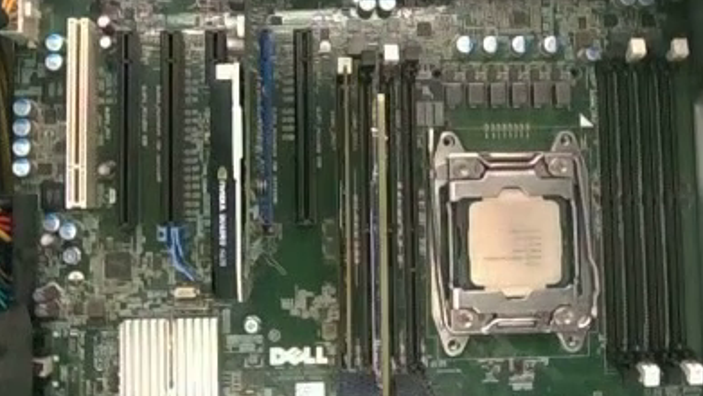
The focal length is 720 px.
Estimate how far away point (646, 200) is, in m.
0.34
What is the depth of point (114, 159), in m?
0.33
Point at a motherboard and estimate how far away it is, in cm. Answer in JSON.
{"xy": [229, 105], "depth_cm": 26.6}
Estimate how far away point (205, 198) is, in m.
0.33
